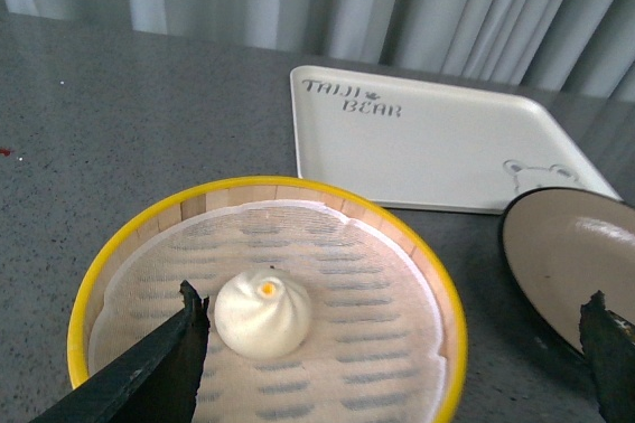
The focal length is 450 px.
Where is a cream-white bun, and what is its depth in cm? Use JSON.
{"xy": [262, 308], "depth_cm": 25.0}
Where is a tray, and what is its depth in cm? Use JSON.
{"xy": [409, 144], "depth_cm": 54.7}
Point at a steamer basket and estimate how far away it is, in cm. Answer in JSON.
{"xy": [230, 193], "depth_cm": 31.8}
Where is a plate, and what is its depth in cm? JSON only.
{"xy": [572, 243], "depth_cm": 42.2}
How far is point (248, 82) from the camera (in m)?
0.57
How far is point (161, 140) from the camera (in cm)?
44.1
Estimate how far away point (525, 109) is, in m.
0.70
